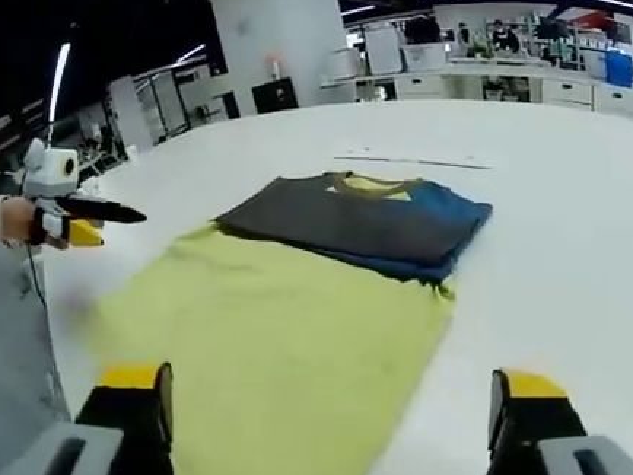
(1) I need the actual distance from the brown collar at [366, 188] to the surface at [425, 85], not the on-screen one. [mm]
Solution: roughly 2059 mm
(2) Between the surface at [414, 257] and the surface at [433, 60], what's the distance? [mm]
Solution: roughly 2350 mm
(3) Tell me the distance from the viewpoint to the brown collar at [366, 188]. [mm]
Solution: roughly 415 mm
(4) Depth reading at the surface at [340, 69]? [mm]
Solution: roughly 2430 mm
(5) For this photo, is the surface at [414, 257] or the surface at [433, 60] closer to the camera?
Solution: the surface at [414, 257]
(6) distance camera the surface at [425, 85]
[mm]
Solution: roughly 2005 mm
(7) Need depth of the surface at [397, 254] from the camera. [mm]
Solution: roughly 267 mm
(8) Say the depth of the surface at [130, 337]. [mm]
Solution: roughly 258 mm
